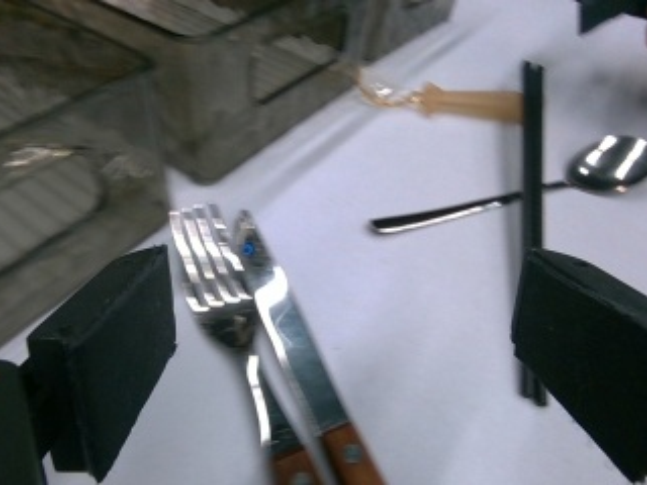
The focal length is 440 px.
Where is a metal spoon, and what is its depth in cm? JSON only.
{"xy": [615, 162], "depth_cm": 25.1}
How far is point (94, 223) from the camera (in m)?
0.17
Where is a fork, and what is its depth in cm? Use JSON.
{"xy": [221, 302], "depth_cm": 17.9}
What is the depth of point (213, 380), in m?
0.16
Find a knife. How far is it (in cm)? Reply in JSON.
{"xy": [310, 380], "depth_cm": 15.8}
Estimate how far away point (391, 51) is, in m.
0.34
